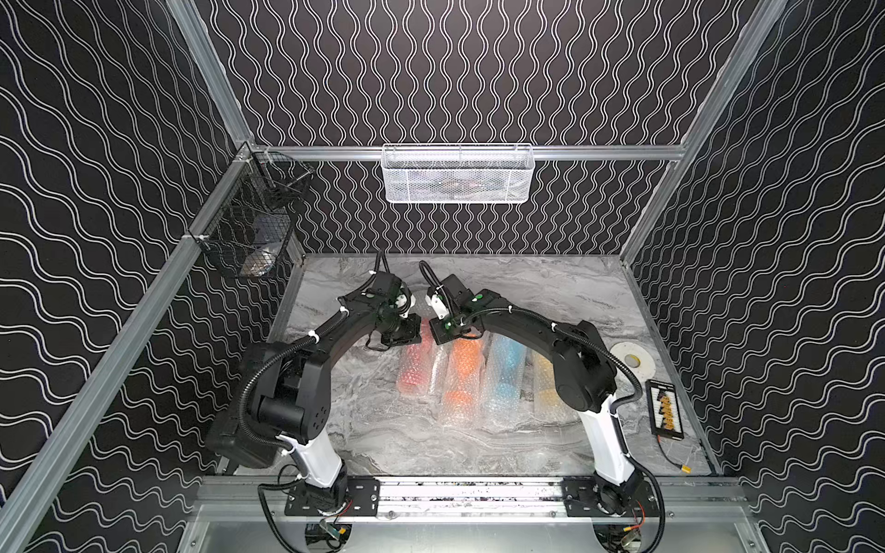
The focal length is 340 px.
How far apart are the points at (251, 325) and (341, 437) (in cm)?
41.7
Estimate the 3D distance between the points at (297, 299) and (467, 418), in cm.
67.5
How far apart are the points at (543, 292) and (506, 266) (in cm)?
15.9
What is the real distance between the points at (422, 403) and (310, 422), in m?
0.450
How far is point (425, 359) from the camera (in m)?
0.893
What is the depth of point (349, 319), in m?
0.605
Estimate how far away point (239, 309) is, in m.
0.917
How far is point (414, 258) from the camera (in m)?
1.238
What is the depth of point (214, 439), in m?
0.658
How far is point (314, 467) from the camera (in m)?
0.583
